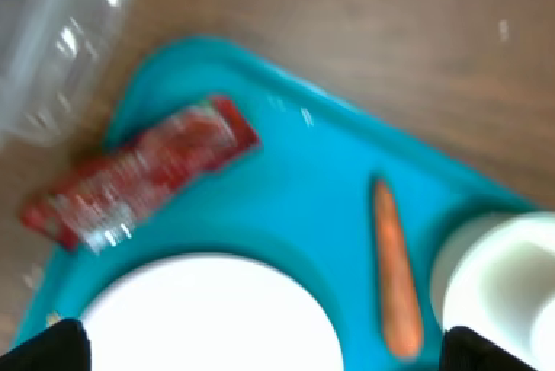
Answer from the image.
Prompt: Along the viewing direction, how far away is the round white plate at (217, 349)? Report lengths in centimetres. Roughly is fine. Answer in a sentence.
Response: That's 33 cm.

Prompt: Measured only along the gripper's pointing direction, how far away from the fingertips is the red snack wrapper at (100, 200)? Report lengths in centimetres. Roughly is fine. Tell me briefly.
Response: Approximately 17 cm.

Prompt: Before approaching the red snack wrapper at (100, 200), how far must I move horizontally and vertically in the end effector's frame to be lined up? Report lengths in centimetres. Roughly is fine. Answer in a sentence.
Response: The gripper should go 10 cm to the left and 6 cm down.

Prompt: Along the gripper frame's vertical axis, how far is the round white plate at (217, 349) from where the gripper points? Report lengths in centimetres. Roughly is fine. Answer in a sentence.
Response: The gripper's vertical error to the round white plate at (217, 349), expressed in its own frame, is 18 cm down.

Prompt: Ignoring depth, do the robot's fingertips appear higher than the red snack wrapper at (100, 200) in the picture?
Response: No.

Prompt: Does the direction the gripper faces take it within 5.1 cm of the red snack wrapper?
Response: no

